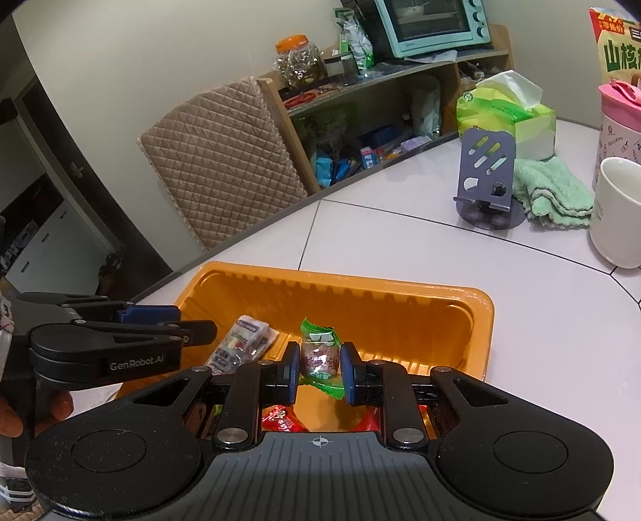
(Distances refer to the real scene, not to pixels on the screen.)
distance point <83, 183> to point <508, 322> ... 127.9 in.
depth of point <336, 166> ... 36.4 in.
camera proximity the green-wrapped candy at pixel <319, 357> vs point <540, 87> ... The green-wrapped candy at pixel <319, 357>.
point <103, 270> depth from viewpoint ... 89.4 in.
